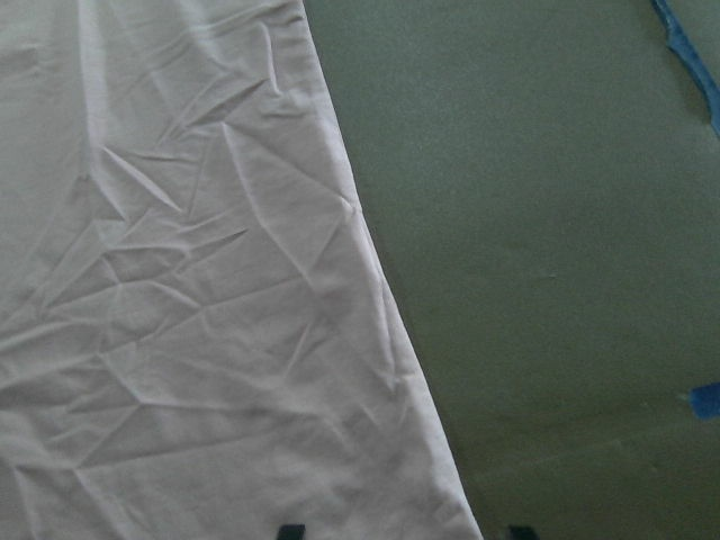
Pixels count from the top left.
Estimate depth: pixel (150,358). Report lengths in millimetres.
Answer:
It's 200 millimetres away.
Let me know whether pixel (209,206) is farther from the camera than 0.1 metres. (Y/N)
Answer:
Y.
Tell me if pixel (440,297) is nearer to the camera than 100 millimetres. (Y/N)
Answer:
N.
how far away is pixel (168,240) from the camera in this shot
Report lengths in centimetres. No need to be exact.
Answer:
22 centimetres or so.
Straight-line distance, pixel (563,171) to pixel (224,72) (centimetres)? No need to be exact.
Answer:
Approximately 16 centimetres.
